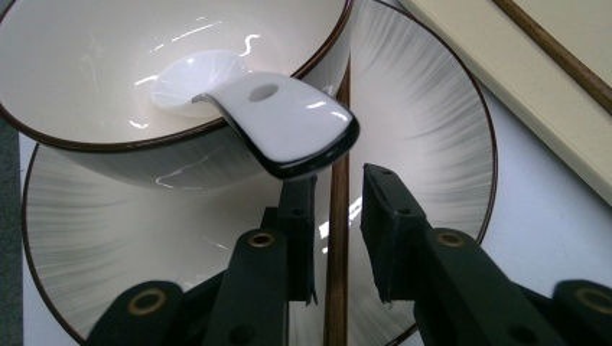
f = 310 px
- Determine whether the point at (440, 42) is located at a distance greater than 0.2 metres from the camera. Write 1 for yes and 0 for no.
- 0
- Determine whether the point at (433, 33) is located at a distance greater than 0.33 metres from the camera. Write 1 for yes and 0 for no.
- 0
- Determine whether the point at (41, 101) is located at a distance greater than 0.05 metres from the camera. Write 1 for yes and 0 for no.
- 1
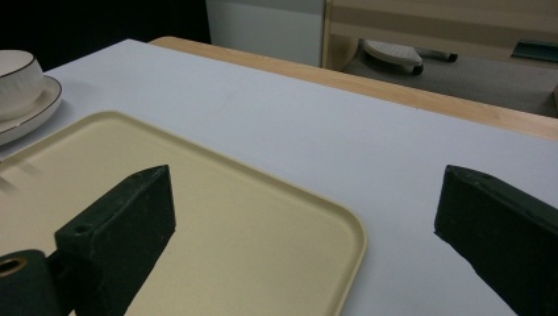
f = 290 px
- Determine whether the point at (546, 198) is located at a distance greater than 0.4 metres from the camera. Write 1 for yes and 0 for no.
- 0
- Determine whether the point at (141, 57) is located at a distance greater than 0.24 metres from the camera. Write 1 for yes and 0 for no.
- 1
- Determine whether the point at (53, 169) is located at a distance greater than 0.6 metres from the camera. Write 1 for yes and 0 for no.
- 0
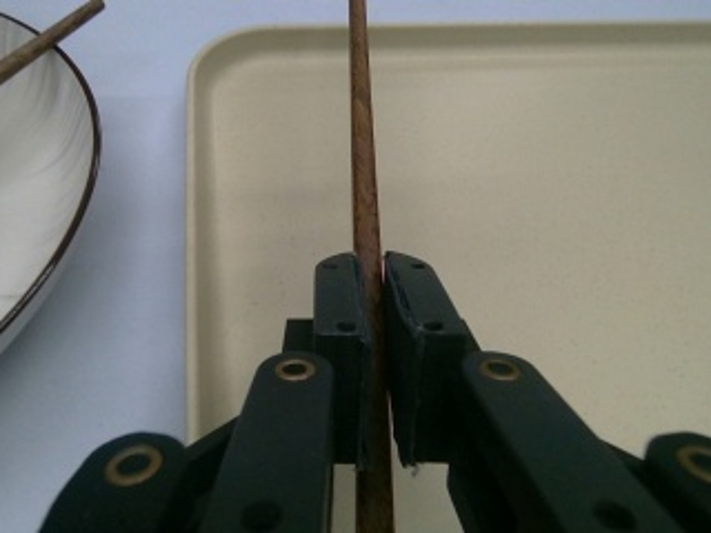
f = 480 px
- Determine whether the point at (32, 460) is located at a distance greater than 0.07 metres from the camera. Write 1 for yes and 0 for no.
- 1
- Determine whether the point at (378, 25) is located at a distance greater than 0.1 metres from the camera. Write 1 for yes and 0 for no.
- 1
- Determine whether the point at (65, 378) is located at a distance greater than 0.2 metres from the camera. Write 1 for yes and 0 for no.
- 0
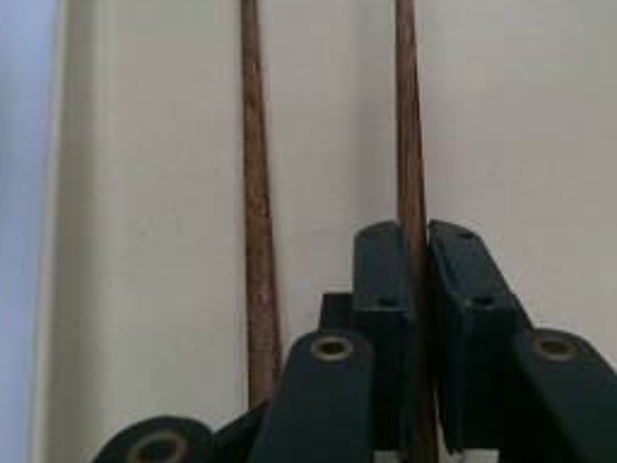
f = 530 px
- Determine whether the point at (406, 408) is located at a distance greater than 0.15 metres from the camera. Write 1 for yes and 0 for no.
- 0
- Determine whether the point at (49, 71) is located at a distance greater than 0.2 metres from the camera. Write 1 for yes and 0 for no.
- 0
- Determine whether the point at (288, 54) is located at a distance greater than 0.07 metres from the camera. Write 1 for yes and 0 for no.
- 1
